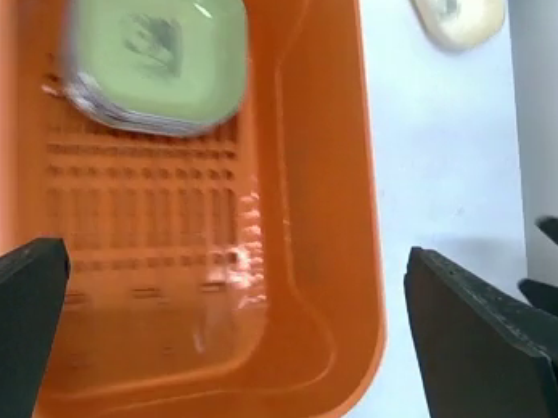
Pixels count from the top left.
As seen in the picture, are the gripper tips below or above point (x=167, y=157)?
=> below
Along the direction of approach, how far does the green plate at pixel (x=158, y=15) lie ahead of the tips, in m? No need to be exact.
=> 0.37
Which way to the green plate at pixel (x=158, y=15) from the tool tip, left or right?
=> left
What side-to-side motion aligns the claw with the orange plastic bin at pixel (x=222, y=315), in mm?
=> 27 to the left
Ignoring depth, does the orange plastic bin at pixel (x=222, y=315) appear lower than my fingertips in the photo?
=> yes
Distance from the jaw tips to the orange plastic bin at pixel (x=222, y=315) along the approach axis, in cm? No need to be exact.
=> 19
